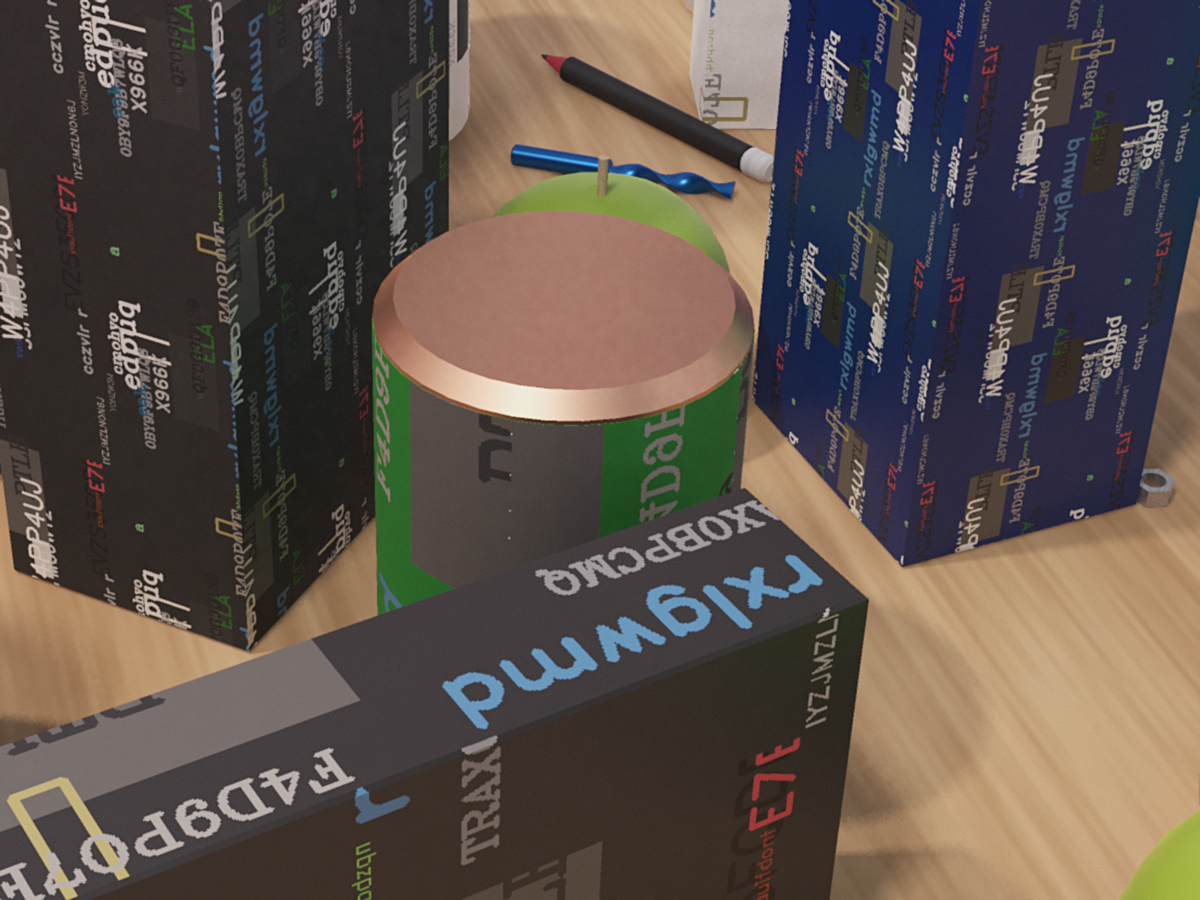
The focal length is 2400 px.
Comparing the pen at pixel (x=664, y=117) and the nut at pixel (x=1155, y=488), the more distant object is the pen.
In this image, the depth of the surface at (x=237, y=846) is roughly 360 millimetres.
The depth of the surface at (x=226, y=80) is 463 millimetres.
